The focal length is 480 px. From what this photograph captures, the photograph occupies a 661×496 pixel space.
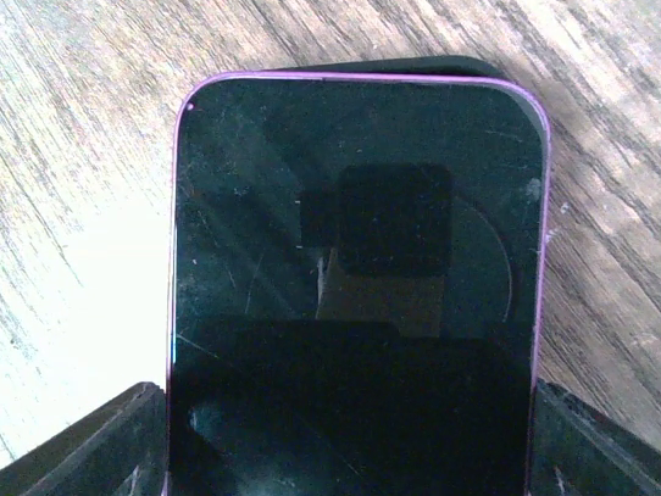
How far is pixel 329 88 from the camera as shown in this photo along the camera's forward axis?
8.7 centimetres

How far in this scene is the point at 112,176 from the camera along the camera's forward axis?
0.131 metres

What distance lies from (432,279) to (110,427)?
0.194 feet

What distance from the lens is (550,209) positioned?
105mm

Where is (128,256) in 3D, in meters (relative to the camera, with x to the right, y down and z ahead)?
(-0.055, 0.002, 0.131)

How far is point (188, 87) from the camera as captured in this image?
4.87 inches

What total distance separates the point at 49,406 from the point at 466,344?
0.406ft

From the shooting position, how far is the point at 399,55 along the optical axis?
0.362ft

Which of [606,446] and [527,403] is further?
[527,403]

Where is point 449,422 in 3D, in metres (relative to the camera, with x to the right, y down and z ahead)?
(0.022, 0.033, 0.089)

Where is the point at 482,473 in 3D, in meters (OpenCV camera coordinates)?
(0.029, 0.043, 0.090)

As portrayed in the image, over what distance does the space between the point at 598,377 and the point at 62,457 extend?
10.4 cm

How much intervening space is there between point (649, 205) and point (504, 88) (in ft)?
0.146

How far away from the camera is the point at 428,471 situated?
91mm

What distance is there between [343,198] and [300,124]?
0.62 inches

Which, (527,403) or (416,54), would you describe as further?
(416,54)

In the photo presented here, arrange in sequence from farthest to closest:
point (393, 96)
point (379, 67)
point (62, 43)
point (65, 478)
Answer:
1. point (62, 43)
2. point (379, 67)
3. point (393, 96)
4. point (65, 478)

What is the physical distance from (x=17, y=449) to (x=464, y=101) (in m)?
0.159

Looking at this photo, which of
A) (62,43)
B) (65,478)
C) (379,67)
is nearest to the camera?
(65,478)

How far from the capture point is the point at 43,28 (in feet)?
0.437

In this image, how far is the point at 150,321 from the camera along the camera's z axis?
131mm

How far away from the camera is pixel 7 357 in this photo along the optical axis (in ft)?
0.472
